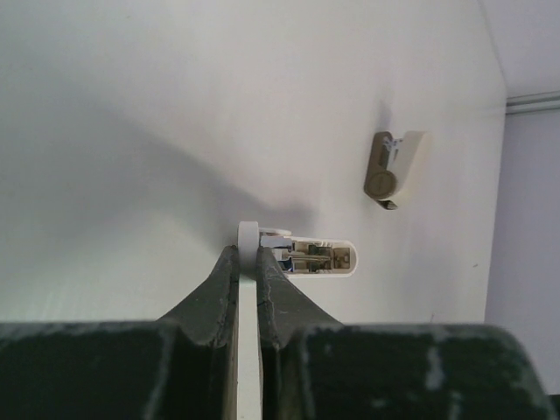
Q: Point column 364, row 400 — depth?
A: 3.1 cm.
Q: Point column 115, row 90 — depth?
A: 14.6 cm.
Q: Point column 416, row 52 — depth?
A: 39.6 cm.
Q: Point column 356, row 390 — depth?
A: 3.1 cm.
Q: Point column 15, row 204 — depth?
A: 12.0 cm.
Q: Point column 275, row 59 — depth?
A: 22.3 cm.
